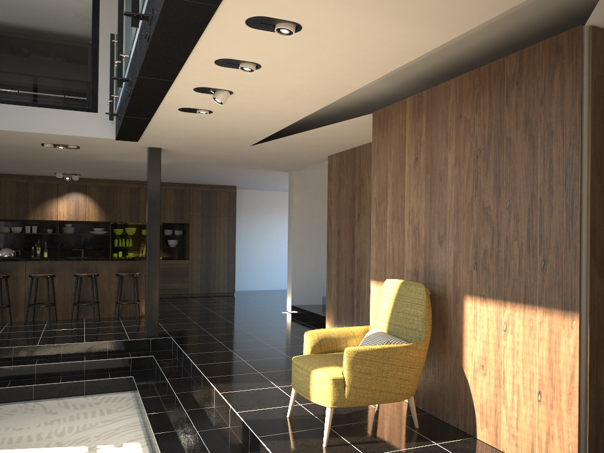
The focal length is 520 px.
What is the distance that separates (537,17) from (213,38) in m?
2.27

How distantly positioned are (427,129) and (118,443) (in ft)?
13.3

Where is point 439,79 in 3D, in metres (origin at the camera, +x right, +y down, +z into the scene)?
(1.36, -1.52, 5.17)

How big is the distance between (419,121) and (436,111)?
236 millimetres

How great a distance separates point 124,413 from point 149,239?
2.52 meters

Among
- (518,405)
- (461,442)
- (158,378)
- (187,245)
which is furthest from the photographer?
(187,245)

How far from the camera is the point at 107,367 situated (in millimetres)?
6809

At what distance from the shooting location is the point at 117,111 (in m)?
6.49

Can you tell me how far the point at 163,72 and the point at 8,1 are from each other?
27.3m

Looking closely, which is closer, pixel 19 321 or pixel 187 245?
pixel 19 321

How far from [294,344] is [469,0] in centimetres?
517

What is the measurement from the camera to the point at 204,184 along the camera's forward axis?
12642 millimetres

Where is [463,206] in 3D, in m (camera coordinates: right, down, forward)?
(1.22, -0.20, 3.95)

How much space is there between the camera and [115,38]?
6.05 metres

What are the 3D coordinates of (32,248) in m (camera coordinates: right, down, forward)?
(-6.09, 0.32, 11.80)

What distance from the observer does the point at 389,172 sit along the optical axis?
16.1 feet

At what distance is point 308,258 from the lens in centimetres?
999

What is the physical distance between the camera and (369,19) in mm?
2999

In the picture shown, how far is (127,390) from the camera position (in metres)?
6.64

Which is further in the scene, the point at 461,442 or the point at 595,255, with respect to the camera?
the point at 461,442

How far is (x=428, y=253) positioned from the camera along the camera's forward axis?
4.34m

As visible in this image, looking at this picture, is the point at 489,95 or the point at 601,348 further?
the point at 489,95

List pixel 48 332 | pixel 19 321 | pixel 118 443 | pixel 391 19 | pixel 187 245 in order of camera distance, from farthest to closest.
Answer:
1. pixel 187 245
2. pixel 19 321
3. pixel 48 332
4. pixel 118 443
5. pixel 391 19
